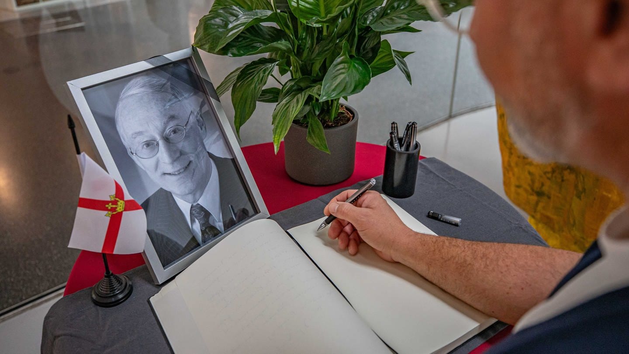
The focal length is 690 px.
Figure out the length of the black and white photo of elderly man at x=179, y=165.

26.9 cm

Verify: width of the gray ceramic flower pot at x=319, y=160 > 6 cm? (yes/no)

yes

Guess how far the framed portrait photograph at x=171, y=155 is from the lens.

103.8 cm

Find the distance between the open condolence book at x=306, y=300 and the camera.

89.4 cm

